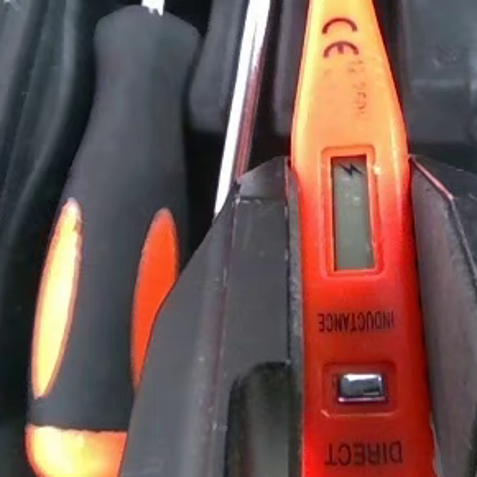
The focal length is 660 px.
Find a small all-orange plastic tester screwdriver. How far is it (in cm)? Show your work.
Location: (349, 244)
Edges: (297, 186), (409, 182)
Size in pixels = sqrt((409 - 297)^2 + (186 - 182)^2) = 112 px
Physical size: about 1.5 cm
Depth = focal length * physical size / size in pixels = 660 * 1.5 / 112 = 8.8 cm
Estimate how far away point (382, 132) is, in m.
0.09
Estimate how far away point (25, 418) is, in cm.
10.4
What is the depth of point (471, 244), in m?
0.07
